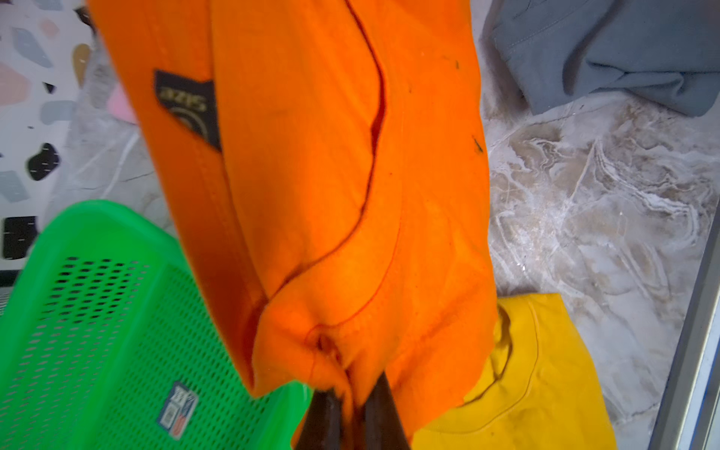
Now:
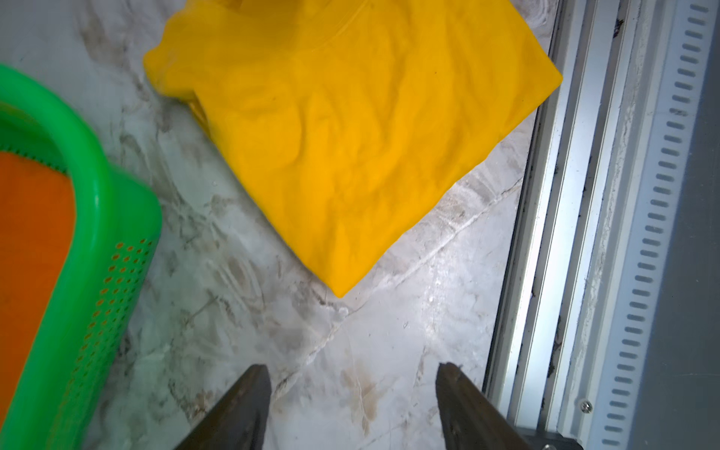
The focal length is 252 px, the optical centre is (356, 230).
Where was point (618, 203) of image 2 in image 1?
out of view
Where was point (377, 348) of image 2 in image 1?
out of view
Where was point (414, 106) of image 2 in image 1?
[535, 321]
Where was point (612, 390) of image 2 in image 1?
out of view
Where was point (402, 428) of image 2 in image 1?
out of view
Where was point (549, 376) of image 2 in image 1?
out of view
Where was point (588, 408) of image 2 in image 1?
out of view
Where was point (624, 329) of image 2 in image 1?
out of view
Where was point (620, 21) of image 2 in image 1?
out of view
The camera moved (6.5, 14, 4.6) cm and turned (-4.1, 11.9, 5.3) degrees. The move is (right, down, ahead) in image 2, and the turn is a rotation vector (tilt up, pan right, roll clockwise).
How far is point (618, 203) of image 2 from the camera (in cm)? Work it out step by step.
Match in image 1: out of view, so can't triangulate
Estimated depth ≈ 22.8 cm
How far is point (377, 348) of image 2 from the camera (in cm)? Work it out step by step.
Match in image 1: out of view, so can't triangulate
Estimated depth ≈ 21.9 cm
